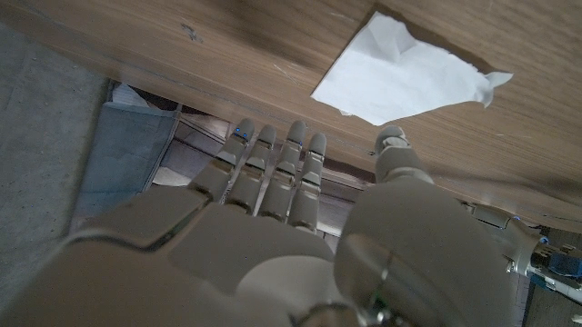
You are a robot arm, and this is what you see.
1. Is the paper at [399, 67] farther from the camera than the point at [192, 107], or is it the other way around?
the point at [192, 107]
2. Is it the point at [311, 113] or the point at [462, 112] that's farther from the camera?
the point at [311, 113]
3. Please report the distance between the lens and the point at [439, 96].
168 millimeters
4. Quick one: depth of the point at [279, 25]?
153 millimeters
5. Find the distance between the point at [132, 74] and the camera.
474 millimeters
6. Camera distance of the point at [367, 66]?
162 millimeters
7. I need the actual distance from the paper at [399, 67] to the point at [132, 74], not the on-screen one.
578 millimeters
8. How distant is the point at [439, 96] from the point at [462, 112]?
38 millimeters
